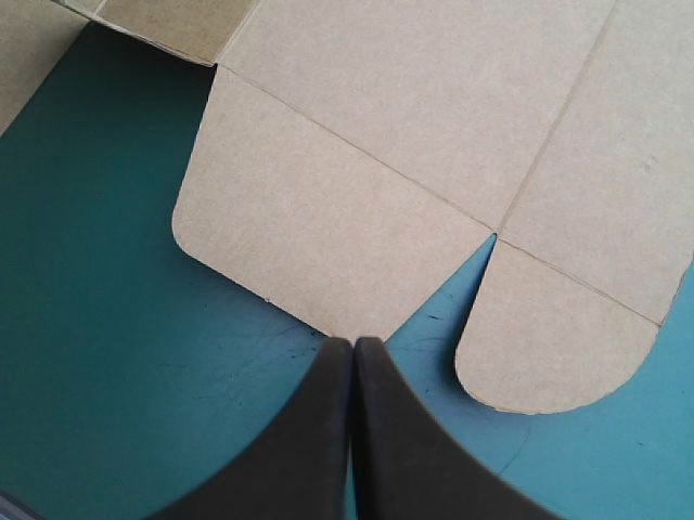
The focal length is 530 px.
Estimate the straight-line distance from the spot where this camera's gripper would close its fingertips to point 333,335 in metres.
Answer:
0.164

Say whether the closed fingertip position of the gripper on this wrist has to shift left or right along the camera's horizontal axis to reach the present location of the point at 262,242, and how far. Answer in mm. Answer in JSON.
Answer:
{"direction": "left", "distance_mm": 47}

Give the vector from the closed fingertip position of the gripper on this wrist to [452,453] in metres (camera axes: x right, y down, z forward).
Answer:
(0.014, -0.001, -0.047)

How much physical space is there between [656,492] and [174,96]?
13.39 inches

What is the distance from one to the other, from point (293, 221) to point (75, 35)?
0.586ft

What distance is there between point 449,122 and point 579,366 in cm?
15.3

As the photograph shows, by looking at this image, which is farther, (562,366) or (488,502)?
(562,366)

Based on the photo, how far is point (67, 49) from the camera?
1.066 feet

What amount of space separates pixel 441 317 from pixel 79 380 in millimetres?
195

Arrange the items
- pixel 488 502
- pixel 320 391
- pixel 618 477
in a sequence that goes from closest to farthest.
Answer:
pixel 488 502
pixel 320 391
pixel 618 477

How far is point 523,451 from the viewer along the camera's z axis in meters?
0.280

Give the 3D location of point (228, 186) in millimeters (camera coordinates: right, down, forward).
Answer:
(-65, -27, 297)

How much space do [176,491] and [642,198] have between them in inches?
11.75

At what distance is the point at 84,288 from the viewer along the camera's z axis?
293 mm

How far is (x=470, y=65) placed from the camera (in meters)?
0.324

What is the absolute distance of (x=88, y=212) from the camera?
30.3cm

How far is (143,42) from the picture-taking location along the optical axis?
1.073 feet

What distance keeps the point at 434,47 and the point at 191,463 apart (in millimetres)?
271

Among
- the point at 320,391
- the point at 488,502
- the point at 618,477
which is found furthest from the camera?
the point at 618,477

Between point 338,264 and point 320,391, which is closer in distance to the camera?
point 320,391

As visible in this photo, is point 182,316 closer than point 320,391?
No

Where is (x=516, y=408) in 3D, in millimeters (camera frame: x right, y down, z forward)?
(90, 91, 283)

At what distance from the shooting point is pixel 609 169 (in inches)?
12.31

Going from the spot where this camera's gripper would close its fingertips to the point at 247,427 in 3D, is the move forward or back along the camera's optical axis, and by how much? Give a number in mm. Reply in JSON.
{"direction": "forward", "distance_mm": 157}

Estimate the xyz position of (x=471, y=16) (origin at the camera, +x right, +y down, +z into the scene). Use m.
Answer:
(0.077, -0.134, 0.332)

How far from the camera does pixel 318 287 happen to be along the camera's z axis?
289 mm

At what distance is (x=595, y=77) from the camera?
1.064ft
